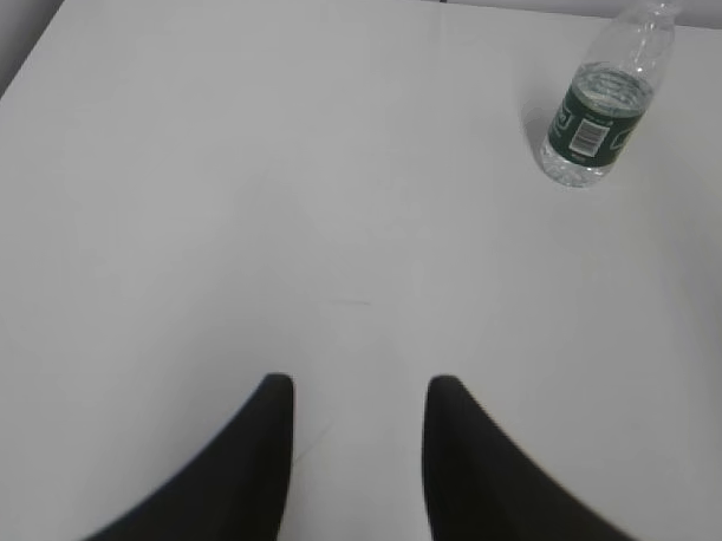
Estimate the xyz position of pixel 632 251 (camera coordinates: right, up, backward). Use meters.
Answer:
(0.210, 0.015, -0.455)

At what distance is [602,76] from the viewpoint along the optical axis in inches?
16.87

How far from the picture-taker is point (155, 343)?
0.369m

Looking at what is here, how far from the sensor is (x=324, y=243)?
431mm

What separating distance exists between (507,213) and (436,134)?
10.6cm

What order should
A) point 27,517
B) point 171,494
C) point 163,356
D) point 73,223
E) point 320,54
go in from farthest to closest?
1. point 320,54
2. point 73,223
3. point 163,356
4. point 27,517
5. point 171,494

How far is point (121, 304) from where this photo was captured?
384 millimetres

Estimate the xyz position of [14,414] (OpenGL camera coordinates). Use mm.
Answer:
(-197, -81, -334)

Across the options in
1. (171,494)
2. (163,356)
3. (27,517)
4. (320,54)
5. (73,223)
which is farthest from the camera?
(320,54)

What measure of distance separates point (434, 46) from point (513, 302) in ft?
1.071

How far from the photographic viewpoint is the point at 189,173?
463 millimetres

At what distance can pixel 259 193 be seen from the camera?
1.498 feet

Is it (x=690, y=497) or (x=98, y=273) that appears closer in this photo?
(x=690, y=497)

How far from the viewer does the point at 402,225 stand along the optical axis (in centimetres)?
45.0

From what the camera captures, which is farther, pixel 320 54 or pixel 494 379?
pixel 320 54

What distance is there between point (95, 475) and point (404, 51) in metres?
0.479

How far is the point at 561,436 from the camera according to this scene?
14.05 inches

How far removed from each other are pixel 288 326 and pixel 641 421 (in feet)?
0.748

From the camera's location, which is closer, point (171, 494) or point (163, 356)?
point (171, 494)

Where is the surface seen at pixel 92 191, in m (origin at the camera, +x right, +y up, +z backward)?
(-0.204, 0.060, -0.441)

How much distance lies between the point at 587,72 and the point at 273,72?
0.934ft

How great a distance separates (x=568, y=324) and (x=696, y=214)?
0.581ft

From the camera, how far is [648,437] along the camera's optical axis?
0.362m
